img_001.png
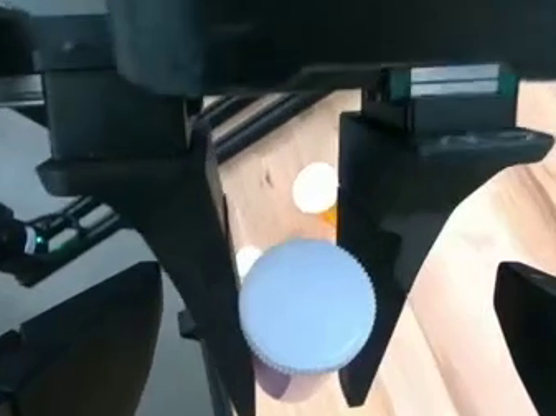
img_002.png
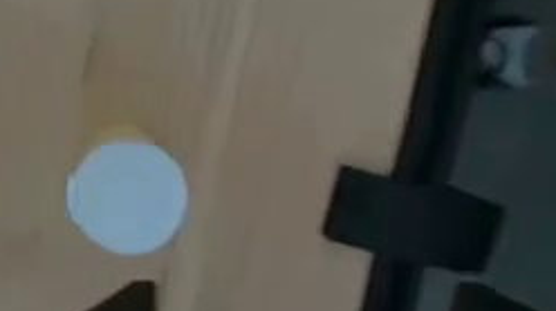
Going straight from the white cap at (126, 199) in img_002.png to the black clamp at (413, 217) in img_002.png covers 11 cm.
